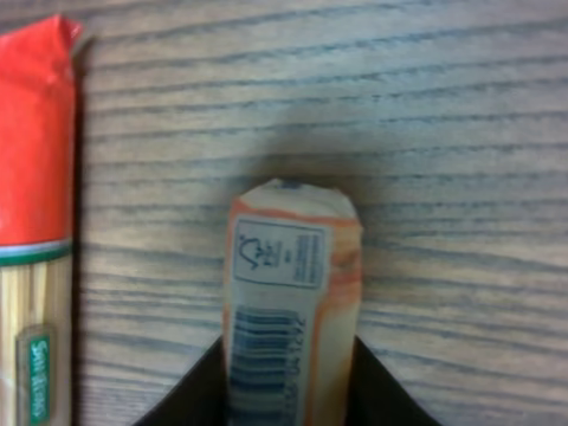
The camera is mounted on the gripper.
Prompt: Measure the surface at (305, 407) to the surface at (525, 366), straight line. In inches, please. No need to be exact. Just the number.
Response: 3

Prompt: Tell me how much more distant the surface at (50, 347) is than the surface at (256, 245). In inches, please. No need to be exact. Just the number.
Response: 2

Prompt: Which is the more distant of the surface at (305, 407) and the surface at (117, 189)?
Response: surface at (117, 189)

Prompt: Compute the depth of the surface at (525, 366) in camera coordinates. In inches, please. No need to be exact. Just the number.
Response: 5

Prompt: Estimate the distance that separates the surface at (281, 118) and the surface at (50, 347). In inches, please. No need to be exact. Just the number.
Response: 4

